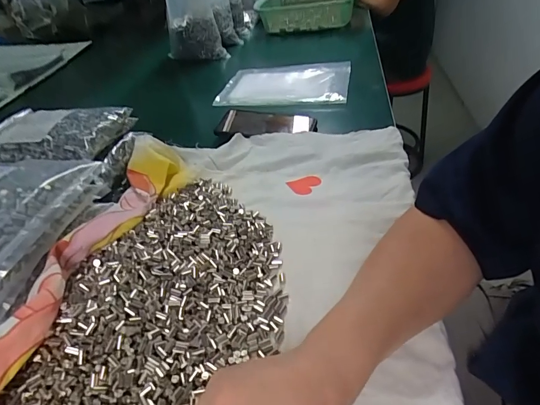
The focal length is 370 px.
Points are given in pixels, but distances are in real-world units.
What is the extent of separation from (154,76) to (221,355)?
3.152ft

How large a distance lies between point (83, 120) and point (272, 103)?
337 millimetres

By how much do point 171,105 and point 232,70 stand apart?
20.9 cm

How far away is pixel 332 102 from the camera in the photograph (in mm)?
684

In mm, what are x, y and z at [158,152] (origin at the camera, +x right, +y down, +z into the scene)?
(-157, -70, 535)

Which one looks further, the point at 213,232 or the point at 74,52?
the point at 74,52

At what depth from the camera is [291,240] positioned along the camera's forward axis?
42.3cm

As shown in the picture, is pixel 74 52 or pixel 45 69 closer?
pixel 45 69

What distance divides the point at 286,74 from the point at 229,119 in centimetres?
25.3

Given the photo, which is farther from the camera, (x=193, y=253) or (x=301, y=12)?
(x=301, y=12)

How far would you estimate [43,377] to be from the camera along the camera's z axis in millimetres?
312

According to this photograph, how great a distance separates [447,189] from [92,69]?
119.6 cm

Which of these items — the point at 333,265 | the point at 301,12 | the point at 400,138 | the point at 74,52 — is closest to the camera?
the point at 333,265

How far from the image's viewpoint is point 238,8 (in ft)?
3.669

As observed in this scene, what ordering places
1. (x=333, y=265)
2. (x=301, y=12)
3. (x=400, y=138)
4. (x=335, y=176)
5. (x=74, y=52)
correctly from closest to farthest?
(x=333, y=265), (x=335, y=176), (x=400, y=138), (x=301, y=12), (x=74, y=52)

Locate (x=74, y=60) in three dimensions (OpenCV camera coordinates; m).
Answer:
(-0.607, -0.443, 1.194)

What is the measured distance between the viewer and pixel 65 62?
45.46 inches

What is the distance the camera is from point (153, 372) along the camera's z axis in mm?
303

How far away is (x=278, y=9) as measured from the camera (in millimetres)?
1037

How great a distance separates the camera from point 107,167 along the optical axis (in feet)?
1.640

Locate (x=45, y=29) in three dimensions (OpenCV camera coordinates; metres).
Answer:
(-0.754, -0.583, 1.294)

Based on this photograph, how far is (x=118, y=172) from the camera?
520mm

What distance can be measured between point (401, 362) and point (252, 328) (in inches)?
5.14
